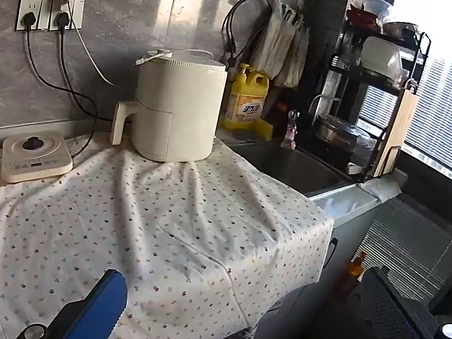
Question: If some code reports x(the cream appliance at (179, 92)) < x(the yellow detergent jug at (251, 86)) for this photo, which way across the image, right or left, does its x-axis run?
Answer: Right

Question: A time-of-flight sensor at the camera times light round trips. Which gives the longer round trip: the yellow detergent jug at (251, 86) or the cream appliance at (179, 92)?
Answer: The yellow detergent jug

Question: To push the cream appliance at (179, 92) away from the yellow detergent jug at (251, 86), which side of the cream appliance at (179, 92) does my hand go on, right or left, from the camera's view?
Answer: Right

